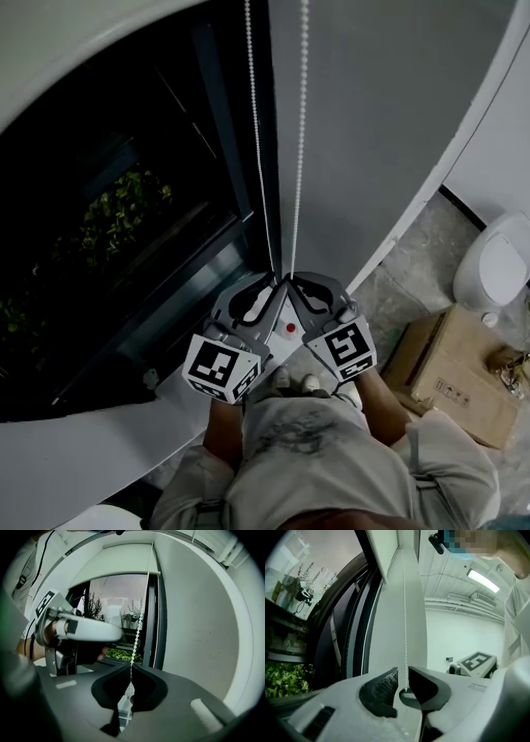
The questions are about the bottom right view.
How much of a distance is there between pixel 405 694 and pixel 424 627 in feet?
0.75

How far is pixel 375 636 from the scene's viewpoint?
0.28 m

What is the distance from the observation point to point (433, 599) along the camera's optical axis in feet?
4.59

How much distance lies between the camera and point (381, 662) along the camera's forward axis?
0.827ft

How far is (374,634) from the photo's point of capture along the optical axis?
280mm

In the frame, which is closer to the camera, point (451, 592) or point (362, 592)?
point (362, 592)

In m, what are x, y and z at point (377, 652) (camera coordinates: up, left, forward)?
(-0.065, 0.079, 0.262)

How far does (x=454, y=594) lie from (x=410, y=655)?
226.7 centimetres

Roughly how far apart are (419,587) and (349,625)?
1.197ft

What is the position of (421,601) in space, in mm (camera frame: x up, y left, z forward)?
(157, -110, 280)

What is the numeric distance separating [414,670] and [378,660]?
203 mm

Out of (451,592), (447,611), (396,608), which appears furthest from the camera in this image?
(447,611)

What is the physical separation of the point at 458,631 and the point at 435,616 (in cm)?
85.2

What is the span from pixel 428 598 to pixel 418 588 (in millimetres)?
1456

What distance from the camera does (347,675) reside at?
175 millimetres

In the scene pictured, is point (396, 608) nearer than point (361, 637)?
No

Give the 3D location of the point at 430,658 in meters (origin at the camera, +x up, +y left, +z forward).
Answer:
(-0.586, -0.828, 1.562)

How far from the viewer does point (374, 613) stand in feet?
0.94

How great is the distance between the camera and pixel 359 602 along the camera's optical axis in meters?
0.23

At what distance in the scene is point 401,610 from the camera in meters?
0.28

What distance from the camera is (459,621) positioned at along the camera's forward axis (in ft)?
5.38

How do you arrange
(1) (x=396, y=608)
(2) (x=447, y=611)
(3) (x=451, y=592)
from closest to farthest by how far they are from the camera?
1. (1) (x=396, y=608)
2. (3) (x=451, y=592)
3. (2) (x=447, y=611)

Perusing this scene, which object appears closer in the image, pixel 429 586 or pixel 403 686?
pixel 403 686
